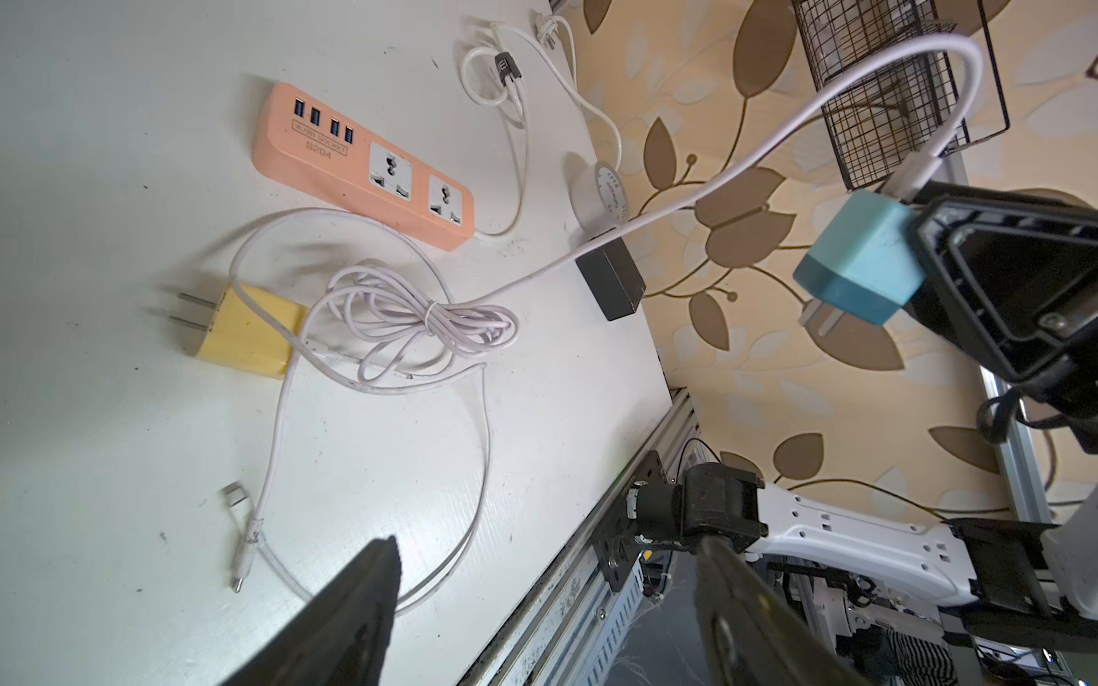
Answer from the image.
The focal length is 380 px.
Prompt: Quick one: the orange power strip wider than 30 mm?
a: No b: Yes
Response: b

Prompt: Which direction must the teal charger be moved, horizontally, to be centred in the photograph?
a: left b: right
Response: a

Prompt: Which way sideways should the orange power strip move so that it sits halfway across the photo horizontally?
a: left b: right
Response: b

